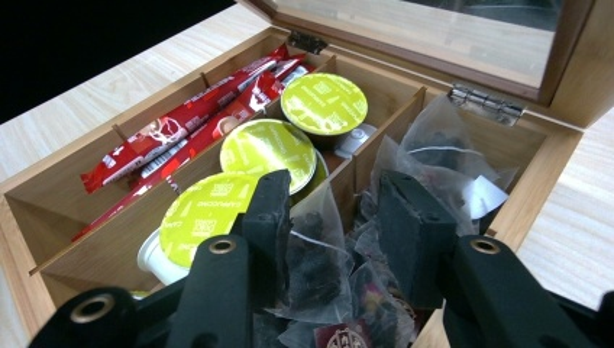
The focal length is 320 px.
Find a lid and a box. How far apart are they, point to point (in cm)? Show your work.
Lid: pixel (267, 147), depth ≈ 17.6 cm
Box: pixel (48, 206), depth ≈ 19.4 cm
Difference across the image ≈ 14.3 cm
Depth difference = 19.4 − 17.6 = 1.8 cm
Straight-line distance = √(difference across the image² + depth difference²) = √(14.3² + 1.8²) = 14.4 cm
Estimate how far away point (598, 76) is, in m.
0.115
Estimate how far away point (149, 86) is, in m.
0.371
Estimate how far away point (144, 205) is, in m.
0.162
